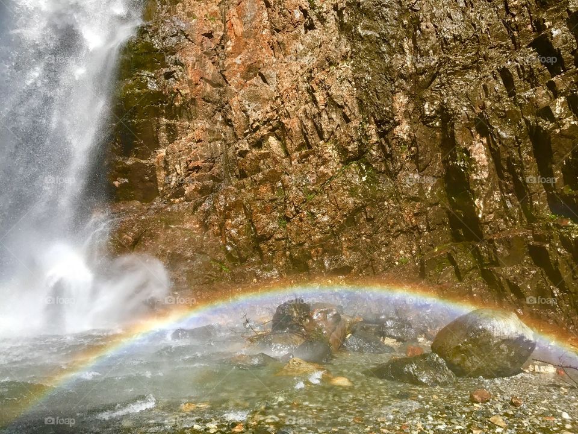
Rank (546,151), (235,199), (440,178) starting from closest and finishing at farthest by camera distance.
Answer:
(546,151)
(440,178)
(235,199)

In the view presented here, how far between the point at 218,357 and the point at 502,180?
431 inches

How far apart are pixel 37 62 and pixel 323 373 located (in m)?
22.0

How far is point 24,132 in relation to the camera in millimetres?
19578

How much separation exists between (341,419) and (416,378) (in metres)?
2.37

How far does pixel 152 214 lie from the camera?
1775 centimetres

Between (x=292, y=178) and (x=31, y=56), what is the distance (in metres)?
16.4

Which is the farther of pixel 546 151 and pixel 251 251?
pixel 251 251

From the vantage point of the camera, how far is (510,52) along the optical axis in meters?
13.4

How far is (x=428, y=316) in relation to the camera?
12.7m

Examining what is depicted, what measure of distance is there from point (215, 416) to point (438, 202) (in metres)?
11.0

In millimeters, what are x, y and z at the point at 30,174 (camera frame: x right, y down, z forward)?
(-13380, -2196, 19328)

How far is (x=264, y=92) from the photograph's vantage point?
17562mm

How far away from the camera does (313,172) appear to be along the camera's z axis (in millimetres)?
15789

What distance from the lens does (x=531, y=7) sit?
13250 mm

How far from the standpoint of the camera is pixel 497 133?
12.8 m

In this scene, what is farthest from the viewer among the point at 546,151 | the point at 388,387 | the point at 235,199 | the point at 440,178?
the point at 235,199

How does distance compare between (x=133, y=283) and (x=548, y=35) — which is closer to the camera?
(x=548, y=35)

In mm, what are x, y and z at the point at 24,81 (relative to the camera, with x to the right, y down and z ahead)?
(-14212, -7292, 20062)

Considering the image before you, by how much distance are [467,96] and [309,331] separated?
1023cm

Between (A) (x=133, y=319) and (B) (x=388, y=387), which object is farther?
(A) (x=133, y=319)

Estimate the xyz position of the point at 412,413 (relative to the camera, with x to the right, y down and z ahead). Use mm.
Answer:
(2310, 3688, 7008)

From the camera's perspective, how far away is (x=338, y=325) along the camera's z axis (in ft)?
38.2
